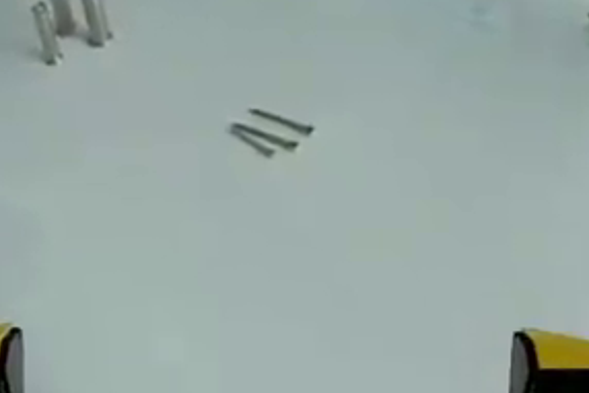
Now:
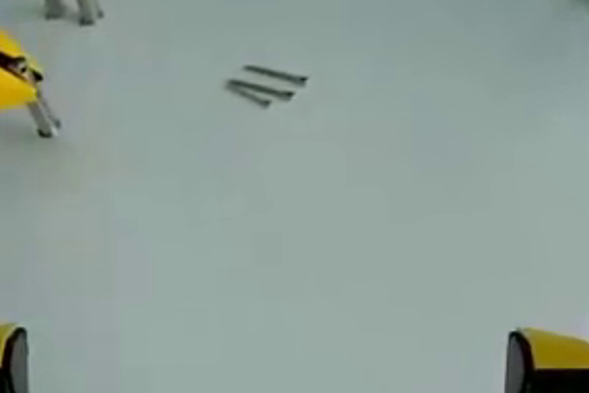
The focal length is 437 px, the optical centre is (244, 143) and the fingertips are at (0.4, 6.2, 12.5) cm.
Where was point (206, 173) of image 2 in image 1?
[204, 222]
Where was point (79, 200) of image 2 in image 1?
[76, 233]
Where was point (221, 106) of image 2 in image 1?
[224, 150]
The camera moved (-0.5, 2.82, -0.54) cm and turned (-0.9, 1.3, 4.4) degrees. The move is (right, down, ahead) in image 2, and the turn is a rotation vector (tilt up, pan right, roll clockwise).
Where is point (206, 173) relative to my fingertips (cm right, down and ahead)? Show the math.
Match in image 1: (204, 222)
Lens distortion: small
With the camera's turn undone = (204, 222) rotated by (0.9, -1.3, -4.4) degrees = (200, 218)
Disparity in y = 218 - 173 = 45 px
Pixels from centre = 218 - 143 = 75 px
Depth = (focal length · move down - pixels from centre · move ahead) / disparity = (437 · 2.82 - 75 · (-0.54)) / 45 = (1232.34 - (-40.5)) / 45 = 1272.84 / 45 = 28.3 cm
Right of the camera = (x - centre x) · depth / focal length = (206 - 244) · 28.3 / 437 = -2.5 cm
Down from the camera = (y - centre y) · depth / focal length = (173 - 143) · 28.3 / 437 = 1.9 cm
From the fingertips = (right, down, depth) - fingertips = (-2.5, 1.9, 28.3) - (0.4, 6.2, 12.5) = (-2.9, -4.3, 15.8) cm
If I closed now, would that point be between the fingertips? no
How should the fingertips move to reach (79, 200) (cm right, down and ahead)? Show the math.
Match in image 1: (76, 233)
Lens distortion: too large to triangulate
Depth ≈ 26.5 cm
Right of the camera ≈ -10.6 cm
Down from the camera ≈ 3.7 cm
From the fingertips = (right, down, depth) - fingertips = (-10.6, 3.7, 26.5) - (0.4, 6.2, 12.5) = (-11.0, -2.5, 14.0) cm
If I closed now, would that point be between the fingertips? no
